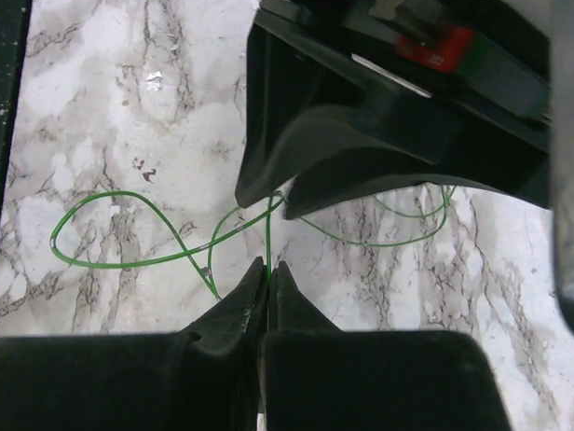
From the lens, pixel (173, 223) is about 26 centimeters away.
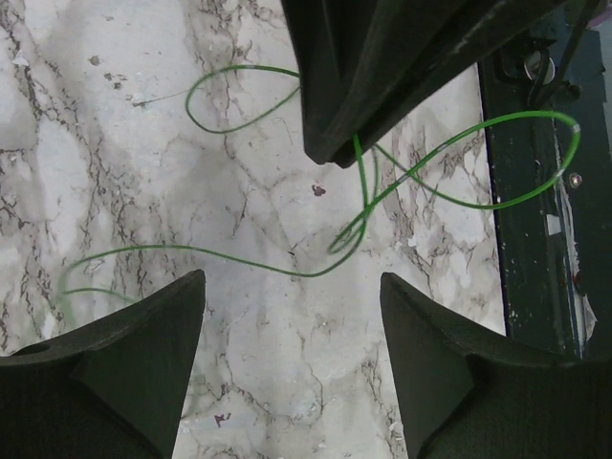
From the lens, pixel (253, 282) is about 23 centimeters away.
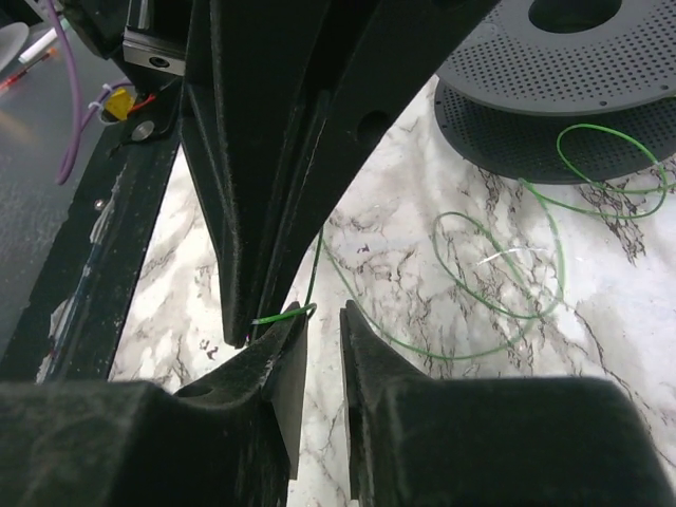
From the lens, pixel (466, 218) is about 30 centimeters away.
